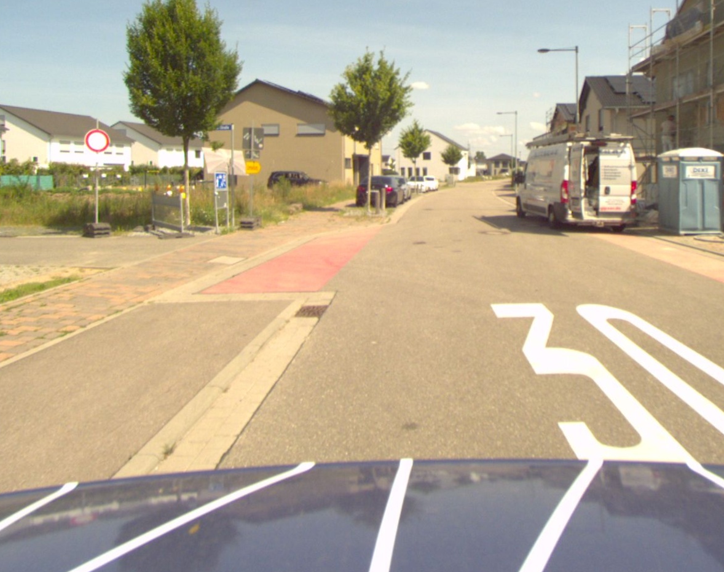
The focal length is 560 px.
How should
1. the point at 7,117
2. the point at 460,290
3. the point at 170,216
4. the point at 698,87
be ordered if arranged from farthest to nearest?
the point at 7,117, the point at 698,87, the point at 170,216, the point at 460,290

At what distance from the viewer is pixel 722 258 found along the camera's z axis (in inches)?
431

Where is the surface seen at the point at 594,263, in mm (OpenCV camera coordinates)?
(4461, -436, 10466)

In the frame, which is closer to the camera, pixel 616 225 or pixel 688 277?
pixel 688 277

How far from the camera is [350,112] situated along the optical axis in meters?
20.7

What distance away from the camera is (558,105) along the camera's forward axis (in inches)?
1875

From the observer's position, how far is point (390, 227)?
17446 mm

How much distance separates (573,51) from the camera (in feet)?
65.8

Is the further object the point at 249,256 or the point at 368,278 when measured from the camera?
the point at 249,256

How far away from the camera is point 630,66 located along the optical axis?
22.3m

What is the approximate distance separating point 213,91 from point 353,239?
5145 mm

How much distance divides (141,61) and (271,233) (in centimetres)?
554

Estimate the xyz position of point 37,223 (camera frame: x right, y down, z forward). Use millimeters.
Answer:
(-9775, -2027, 17844)

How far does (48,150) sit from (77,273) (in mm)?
61381

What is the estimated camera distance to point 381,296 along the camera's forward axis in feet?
25.9

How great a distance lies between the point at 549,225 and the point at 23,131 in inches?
2558

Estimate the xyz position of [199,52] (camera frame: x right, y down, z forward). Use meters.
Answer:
(-4.02, -5.78, 13.44)

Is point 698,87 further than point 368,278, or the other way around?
point 698,87

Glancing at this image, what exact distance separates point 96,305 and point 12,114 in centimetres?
6736

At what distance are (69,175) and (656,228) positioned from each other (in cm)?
4620

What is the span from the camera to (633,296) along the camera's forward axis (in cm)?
767

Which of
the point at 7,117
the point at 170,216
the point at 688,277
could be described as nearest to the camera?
the point at 688,277

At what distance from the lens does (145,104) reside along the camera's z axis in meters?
13.5
